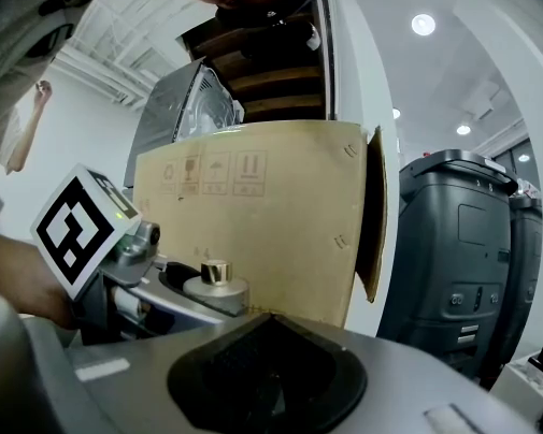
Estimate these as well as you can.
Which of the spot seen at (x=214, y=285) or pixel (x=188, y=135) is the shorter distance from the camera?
spot seen at (x=214, y=285)

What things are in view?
There is a cardboard box, a black and white marker cube, a gold-topped object, large dark bins or cases, and part of a person.

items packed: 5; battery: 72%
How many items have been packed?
5 items

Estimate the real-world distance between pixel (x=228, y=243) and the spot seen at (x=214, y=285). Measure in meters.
0.115

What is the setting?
An indoor room with white walls

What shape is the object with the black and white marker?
It is shaped like a cube.

